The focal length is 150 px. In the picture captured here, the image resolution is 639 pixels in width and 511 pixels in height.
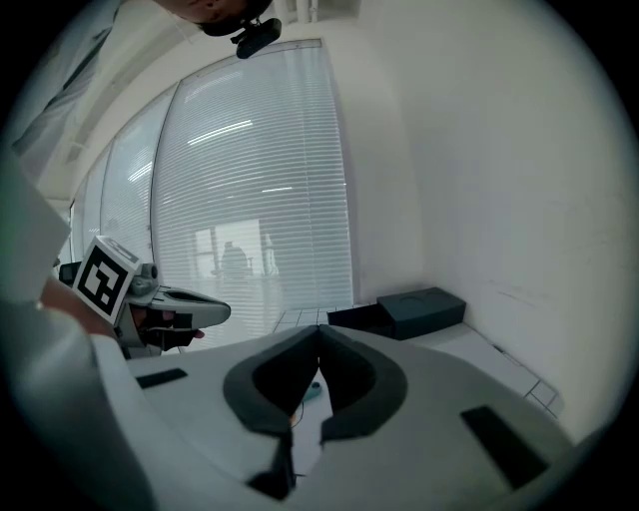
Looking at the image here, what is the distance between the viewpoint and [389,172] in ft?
1.72

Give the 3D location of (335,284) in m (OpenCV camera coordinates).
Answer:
(0.066, 0.128, 0.611)

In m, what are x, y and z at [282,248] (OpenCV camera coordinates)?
(-0.154, -0.024, 0.601)

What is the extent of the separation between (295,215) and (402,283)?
1.711 feet

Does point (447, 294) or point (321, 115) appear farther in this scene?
point (321, 115)

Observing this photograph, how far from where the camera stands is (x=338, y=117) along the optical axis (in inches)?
20.33

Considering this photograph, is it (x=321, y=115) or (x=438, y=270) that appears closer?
(x=438, y=270)

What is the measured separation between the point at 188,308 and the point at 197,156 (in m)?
0.83

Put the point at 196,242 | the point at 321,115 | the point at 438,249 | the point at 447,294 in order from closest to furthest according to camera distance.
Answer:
the point at 447,294, the point at 438,249, the point at 321,115, the point at 196,242

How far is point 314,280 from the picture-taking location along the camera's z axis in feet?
2.01

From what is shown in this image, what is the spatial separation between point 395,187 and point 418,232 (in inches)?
7.97

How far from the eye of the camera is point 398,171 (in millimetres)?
522

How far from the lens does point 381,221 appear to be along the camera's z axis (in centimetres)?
54.8

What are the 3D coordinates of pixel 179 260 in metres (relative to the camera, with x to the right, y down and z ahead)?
(-0.718, 0.036, 0.604)

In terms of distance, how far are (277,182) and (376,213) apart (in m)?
0.42

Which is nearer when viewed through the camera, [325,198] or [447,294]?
[447,294]

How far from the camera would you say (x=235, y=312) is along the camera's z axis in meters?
0.63

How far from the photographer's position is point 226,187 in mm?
569

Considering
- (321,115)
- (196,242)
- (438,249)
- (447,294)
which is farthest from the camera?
(196,242)

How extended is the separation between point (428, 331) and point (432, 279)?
234 millimetres

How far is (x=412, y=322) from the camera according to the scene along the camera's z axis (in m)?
0.33

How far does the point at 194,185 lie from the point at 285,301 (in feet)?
2.32

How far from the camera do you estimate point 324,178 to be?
56.4cm
